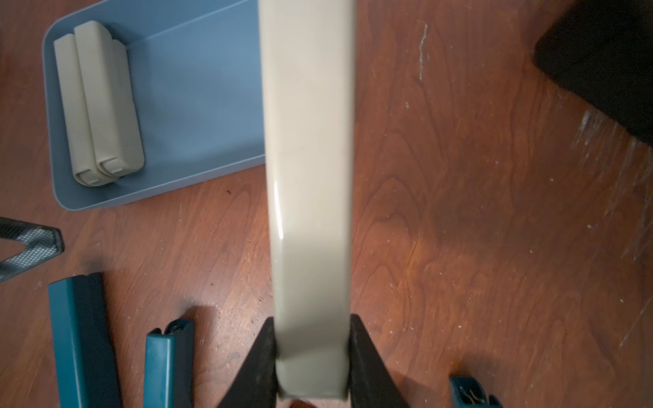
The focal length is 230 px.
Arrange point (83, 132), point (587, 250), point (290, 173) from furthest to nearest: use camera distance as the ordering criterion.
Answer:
1. point (83, 132)
2. point (587, 250)
3. point (290, 173)

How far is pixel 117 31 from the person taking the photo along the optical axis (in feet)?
0.783

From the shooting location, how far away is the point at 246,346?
0.219 m

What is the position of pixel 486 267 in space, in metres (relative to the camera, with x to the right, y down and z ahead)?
(0.146, 0.053, 0.199)

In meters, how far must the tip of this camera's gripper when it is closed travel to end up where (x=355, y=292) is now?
0.122

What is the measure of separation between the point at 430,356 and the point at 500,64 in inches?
9.94

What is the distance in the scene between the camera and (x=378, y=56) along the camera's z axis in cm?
22.5

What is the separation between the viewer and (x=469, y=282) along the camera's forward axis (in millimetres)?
200

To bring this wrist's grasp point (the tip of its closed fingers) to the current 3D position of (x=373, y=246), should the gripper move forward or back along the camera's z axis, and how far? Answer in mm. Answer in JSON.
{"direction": "forward", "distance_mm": 117}

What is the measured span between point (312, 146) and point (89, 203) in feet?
0.907

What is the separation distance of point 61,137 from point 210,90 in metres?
0.146

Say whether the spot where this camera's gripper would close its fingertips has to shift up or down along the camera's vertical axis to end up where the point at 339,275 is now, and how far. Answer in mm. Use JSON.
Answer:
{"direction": "up", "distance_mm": 29}

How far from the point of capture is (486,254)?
0.200m

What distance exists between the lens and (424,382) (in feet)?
0.648

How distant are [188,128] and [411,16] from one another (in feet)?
0.813

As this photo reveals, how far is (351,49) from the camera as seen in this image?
0.199ft

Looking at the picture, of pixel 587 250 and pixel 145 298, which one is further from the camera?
pixel 145 298

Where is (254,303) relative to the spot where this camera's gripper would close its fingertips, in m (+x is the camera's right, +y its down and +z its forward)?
(-0.062, 0.041, 0.126)

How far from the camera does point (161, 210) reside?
240 mm

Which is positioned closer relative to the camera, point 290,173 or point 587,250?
point 290,173

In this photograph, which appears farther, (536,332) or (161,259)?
(161,259)

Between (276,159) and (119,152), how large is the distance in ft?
0.773

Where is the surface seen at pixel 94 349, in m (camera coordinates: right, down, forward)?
(-0.216, 0.132, 0.220)

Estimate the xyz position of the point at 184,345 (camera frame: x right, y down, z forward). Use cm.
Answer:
(-12.2, 12.2, 20.9)

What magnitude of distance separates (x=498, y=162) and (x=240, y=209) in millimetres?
244

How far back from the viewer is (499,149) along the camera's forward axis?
20.4 centimetres

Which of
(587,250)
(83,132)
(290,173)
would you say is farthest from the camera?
(83,132)
